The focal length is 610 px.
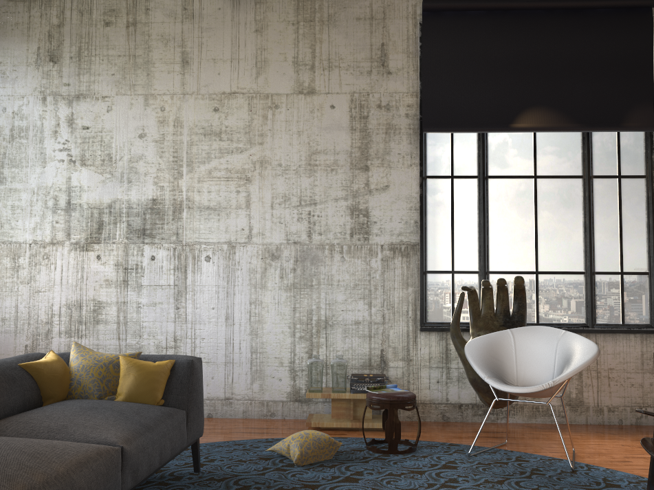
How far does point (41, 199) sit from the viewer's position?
6.71 metres

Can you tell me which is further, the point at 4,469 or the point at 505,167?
the point at 505,167

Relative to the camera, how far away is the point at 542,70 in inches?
261

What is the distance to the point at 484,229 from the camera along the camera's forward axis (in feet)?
21.5

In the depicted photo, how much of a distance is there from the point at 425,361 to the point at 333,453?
2.00 metres

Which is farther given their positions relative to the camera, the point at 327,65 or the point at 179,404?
the point at 327,65

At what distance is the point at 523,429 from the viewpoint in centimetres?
591

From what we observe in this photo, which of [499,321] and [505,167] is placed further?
[505,167]

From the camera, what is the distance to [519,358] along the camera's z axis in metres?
5.21

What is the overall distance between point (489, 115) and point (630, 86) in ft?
4.97

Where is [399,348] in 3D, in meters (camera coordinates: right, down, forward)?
(0.76, 1.09, 6.39)

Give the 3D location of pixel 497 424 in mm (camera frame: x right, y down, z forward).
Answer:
(1744, 1836, 6186)

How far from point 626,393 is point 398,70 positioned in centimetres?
416

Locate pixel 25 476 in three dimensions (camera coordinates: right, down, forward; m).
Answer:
(-1.12, 0.86, 2.23)

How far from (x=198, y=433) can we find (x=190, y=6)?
16.0 ft

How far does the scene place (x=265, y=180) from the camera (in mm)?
6637

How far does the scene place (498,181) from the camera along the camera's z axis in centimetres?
665

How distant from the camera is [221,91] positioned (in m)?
6.76

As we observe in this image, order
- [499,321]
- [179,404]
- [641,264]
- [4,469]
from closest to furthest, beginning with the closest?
1. [4,469]
2. [179,404]
3. [499,321]
4. [641,264]

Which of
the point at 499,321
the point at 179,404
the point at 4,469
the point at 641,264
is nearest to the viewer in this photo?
the point at 4,469

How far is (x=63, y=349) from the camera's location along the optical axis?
6524mm

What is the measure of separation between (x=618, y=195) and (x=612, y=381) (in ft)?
6.45

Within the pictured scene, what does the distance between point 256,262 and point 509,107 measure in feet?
10.4
